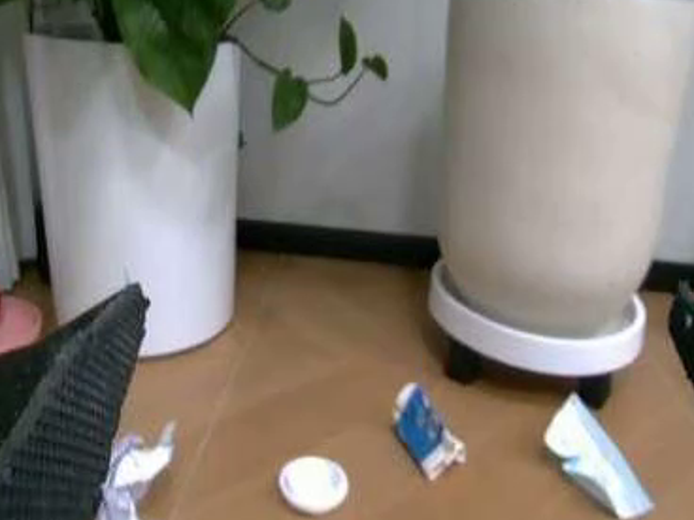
[request] What depth would a depth sensor at the camera report for the blue-and-white packet at (423, 428)? In millimeters, please.
[reply] 923
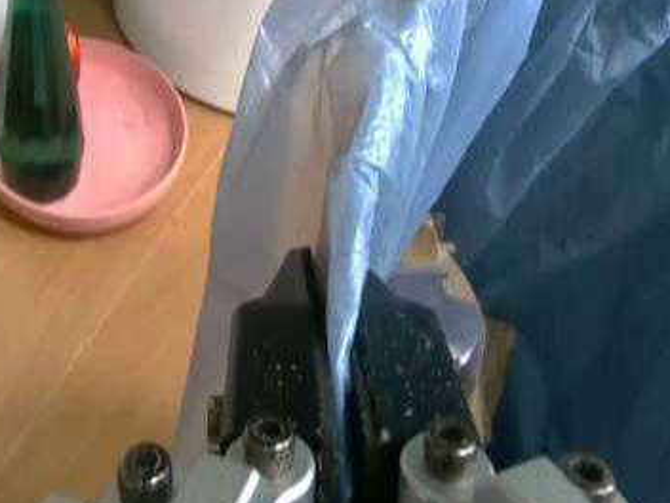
[request] What depth would a depth sensor at the camera report for the crinkly light blue bag at (583, 113)? In millimeters, please.
[reply] 208
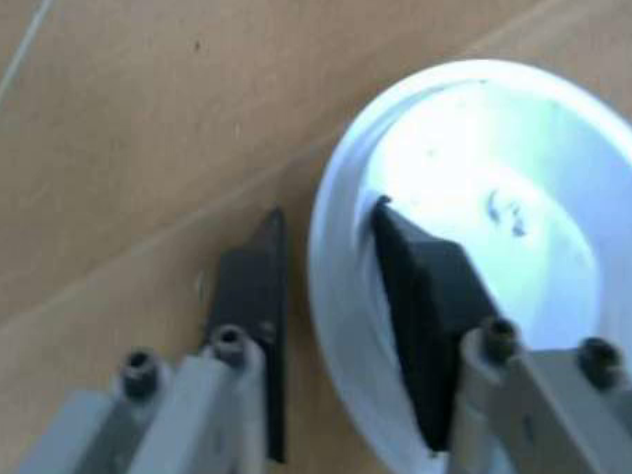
[request] What depth would a depth sensor at the camera report for the white disc at (537, 262)? In millimeters, please.
[reply] 145
